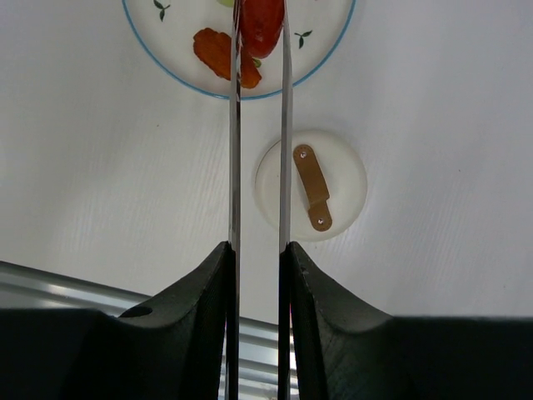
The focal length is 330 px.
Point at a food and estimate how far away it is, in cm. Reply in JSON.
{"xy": [261, 17], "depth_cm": 17.2}
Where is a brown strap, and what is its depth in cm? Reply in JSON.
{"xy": [306, 162], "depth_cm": 29.4}
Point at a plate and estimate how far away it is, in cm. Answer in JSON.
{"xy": [165, 25], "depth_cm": 29.1}
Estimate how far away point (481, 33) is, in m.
0.30
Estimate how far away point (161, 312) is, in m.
0.07
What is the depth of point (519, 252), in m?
0.34
